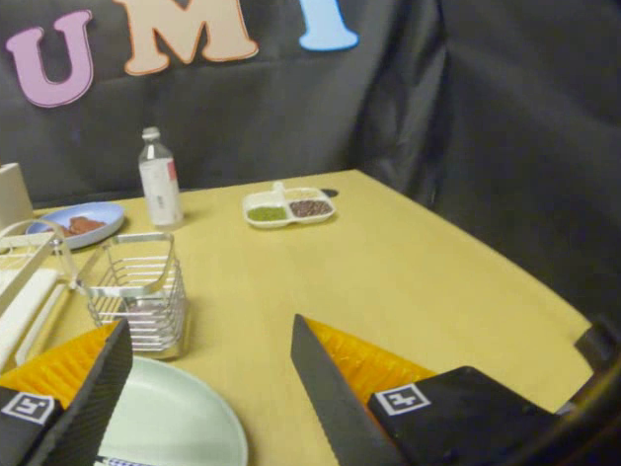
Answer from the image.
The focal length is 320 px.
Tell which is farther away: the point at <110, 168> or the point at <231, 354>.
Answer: point at <110, 168>
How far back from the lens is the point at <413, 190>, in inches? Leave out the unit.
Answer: 36.9
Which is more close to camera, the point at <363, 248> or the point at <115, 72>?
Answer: point at <363, 248>
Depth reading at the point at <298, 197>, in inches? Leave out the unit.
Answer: 23.8
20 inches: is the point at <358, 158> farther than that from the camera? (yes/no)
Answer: yes
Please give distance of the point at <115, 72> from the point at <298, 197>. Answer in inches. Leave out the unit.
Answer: 25.2
